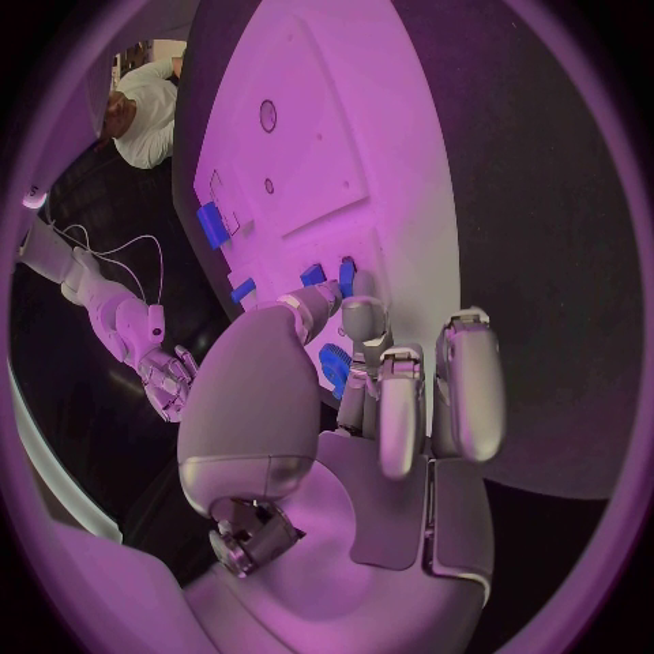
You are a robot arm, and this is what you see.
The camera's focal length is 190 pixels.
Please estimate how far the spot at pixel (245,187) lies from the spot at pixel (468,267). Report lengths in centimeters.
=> 22.4 centimeters
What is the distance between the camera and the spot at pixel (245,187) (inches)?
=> 7.0 inches
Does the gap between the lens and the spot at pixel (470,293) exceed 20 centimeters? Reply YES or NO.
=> NO
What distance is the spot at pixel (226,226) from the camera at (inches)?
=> 9.1 inches
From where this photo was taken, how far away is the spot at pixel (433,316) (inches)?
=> 5.1 inches
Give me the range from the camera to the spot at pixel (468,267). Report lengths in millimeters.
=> 96 millimeters
